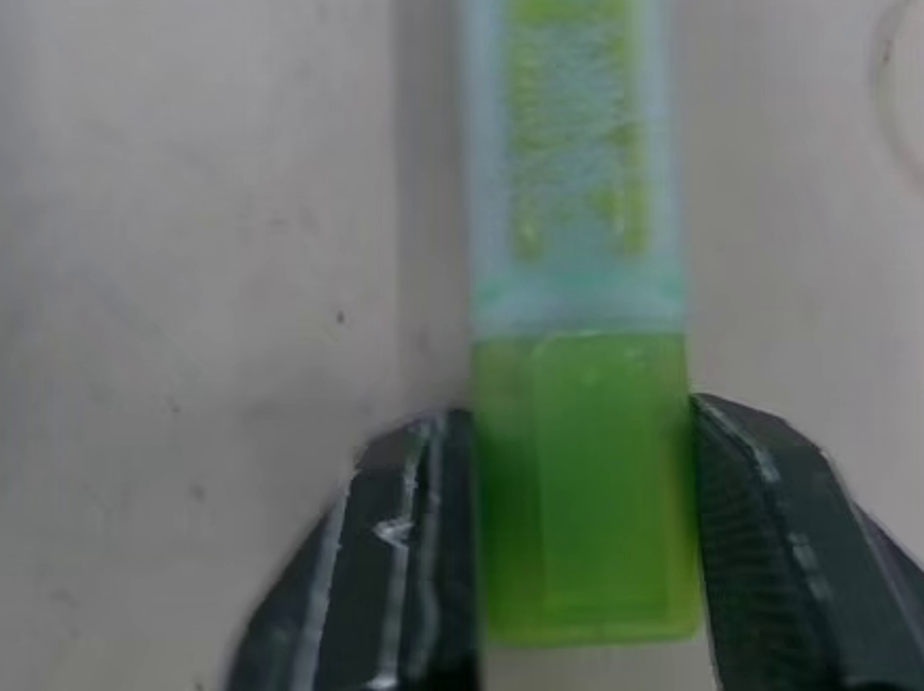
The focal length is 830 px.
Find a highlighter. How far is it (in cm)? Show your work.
Location: (578, 258)
Opposite edges: (471, 244), (680, 234)
Apparent size = sqrt((680 - 471)^2 + (244 - 234)^2) = 209 px
Real size: about 2.3 cm
Distance = focal length * real size / apparent size = 830 * 2.3 / 209 = 9.1 cm
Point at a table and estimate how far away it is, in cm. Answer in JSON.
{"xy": [68, 258], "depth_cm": 10.0}
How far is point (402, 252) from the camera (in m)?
0.105
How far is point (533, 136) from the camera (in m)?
0.092
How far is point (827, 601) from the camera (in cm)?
6.3
